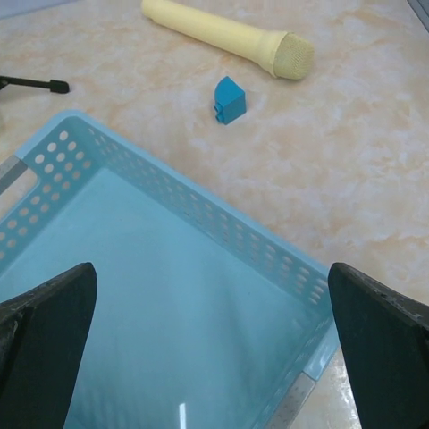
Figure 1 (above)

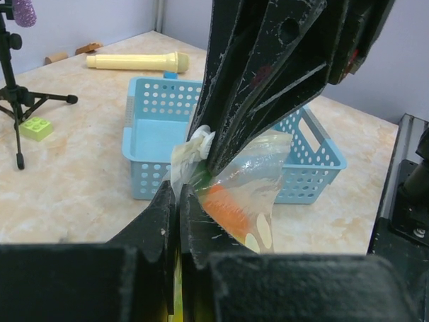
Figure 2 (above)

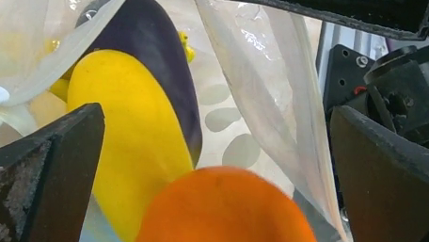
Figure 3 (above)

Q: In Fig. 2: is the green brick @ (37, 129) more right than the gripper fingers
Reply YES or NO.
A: NO
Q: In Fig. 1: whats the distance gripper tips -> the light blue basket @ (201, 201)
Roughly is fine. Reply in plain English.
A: The distance separating the light blue basket @ (201, 201) from the fingertips is 16 centimeters.
